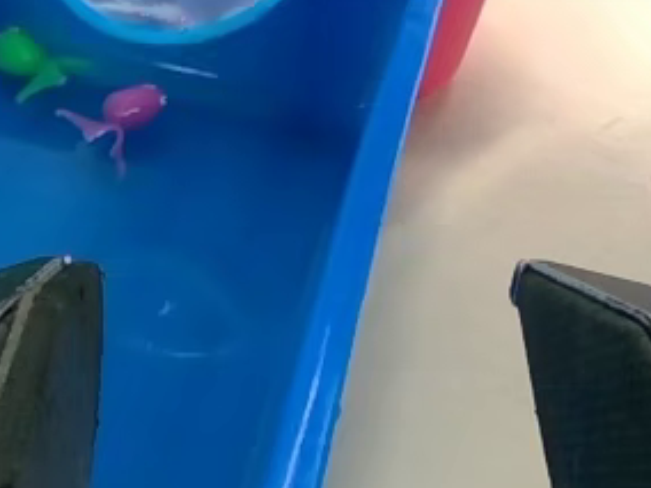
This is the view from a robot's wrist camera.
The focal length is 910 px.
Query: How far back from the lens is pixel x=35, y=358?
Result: 6.5 centimeters
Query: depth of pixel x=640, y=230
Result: 34.5 centimeters
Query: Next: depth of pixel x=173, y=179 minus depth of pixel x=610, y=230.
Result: -4.8 centimeters
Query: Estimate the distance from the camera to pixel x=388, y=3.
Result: 28.8 centimeters
